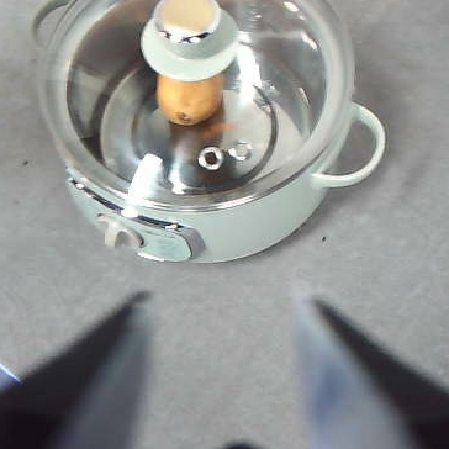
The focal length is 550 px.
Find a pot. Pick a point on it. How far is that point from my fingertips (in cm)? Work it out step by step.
Where the fingertips would meet: pixel (232, 302), depth ≈ 13.4 cm
Pot: pixel (223, 227), depth ≈ 40.8 cm
Forward = object depth - fingertip depth = 40.8 - 13.4 = 27.4 cm
Right of the fingertips ≈ -0.7 cm
Down from the fingertips ≈ -0.2 cm
Straight-line distance = √(forward² + right² + down²) = √(27.4² + (-0.7)² + (-0.2)²) = 27.4 cm
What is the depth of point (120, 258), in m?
0.508
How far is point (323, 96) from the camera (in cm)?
43.2
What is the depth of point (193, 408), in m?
0.456
